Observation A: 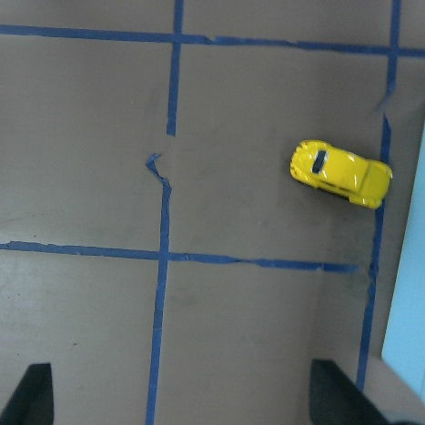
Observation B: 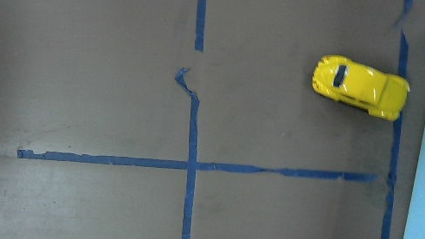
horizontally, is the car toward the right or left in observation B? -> right
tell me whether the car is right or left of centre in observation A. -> right
